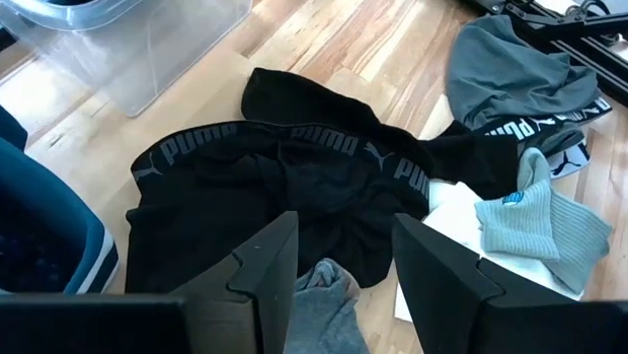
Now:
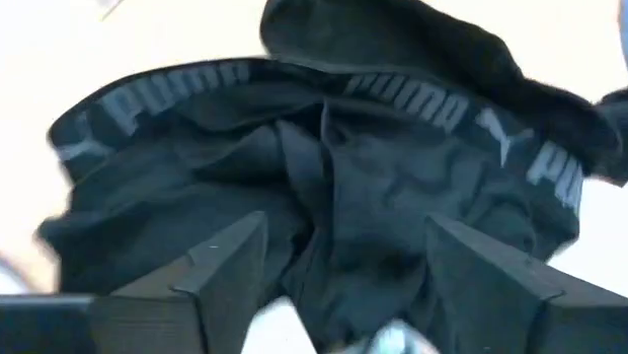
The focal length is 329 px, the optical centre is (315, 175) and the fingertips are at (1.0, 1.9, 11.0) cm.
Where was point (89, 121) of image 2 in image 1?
[152, 157]
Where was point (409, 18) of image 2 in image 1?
[322, 97]
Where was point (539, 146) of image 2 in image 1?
[398, 160]
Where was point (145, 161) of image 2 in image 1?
[181, 178]
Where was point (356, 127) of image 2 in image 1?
[298, 155]
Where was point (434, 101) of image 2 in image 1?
[339, 139]
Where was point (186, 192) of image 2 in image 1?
[205, 192]
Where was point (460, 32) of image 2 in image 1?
[347, 102]
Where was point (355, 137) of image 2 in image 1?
[298, 160]
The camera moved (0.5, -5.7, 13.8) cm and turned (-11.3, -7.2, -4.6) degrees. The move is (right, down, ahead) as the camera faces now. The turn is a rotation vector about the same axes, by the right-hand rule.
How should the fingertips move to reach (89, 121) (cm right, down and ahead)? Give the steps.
Match in image 1: (152, 157)
Lens distortion: small
Corrected for the turn = (152, 157) rotated by (11.3, 7.2, 4.6) degrees = (201, 82)
Shift in x = 201 − 89 = 112 px
Pixels from centre = 201 − 315 = -114 px
Depth = (focal length × move right − pixels from centre × move ahead) / shift = (329 × 0.5 − (-114) × 13.8) / 112 = (164.5 − (-1573.2)) / 112 = 1737.7 / 112 = 15.5 cm
Right of the camera = (x − centre x) × depth / focal length = (89 − 315) × 15.5 / 329 = -10.6 cm
Down from the camera = (y − centre y) × depth / focal length = (121 − 175) × 15.5 / 329 = -2.5 cm
Offset = (right, down, depth) − fingertips = (-10.6, -2.5, 15.5) − (1.0, 1.9, 11.0) = (-11.6, -4.4, 4.5) cm
Between the fingers? no
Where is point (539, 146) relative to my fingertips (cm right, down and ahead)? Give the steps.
Match in image 1: (398, 160)
Lens distortion: small
Corrected for the turn = (398, 160) rotated by (11.3, 7.2, 4.6) degrees = (451, 100)
Shift in x = 451 − 539 = -88 px
Pixels from centre = 451 − 315 = 136 px
Depth = (focal length × move right − pixels from centre × move ahead) / shift = (329 × 0.5 − 136 × 13.8) / (-88) = (164.5 − 1876.8) / (-88) = -1712.3 / (-88) = 19.5 cm
Right of the camera ≈ 13.5 cm
Down from the camera ≈ -1.7 cm
Offset = (right, down, depth) − fingertips = (13.5, -1.7, 19.5) − (1.0, 1.9, 11.0) = (12.5, -3.6, 8.5) cm
Between the fingers? no
